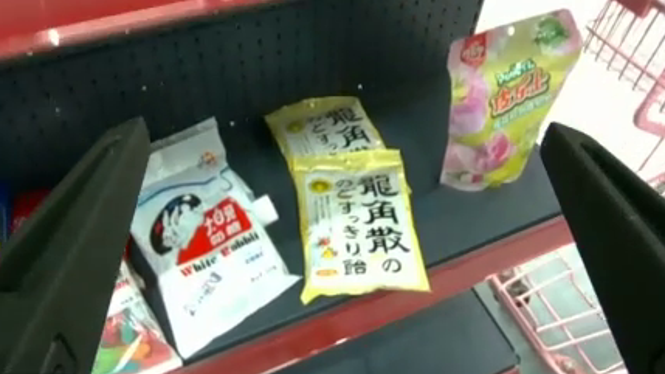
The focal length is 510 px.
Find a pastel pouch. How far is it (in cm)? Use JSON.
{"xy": [509, 98], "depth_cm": 54.6}
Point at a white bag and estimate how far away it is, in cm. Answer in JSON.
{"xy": [203, 245], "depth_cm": 51.9}
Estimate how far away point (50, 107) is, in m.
0.561
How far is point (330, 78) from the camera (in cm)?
69.5
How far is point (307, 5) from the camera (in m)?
0.604
